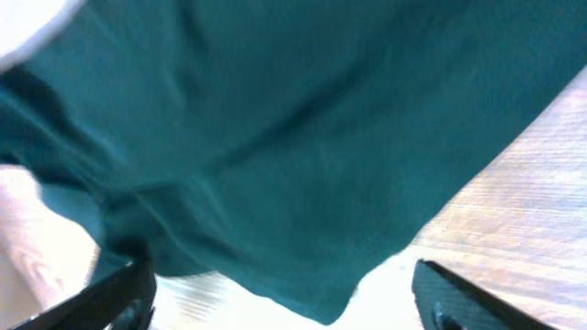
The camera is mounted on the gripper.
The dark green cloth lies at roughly 0.182 m from the camera.
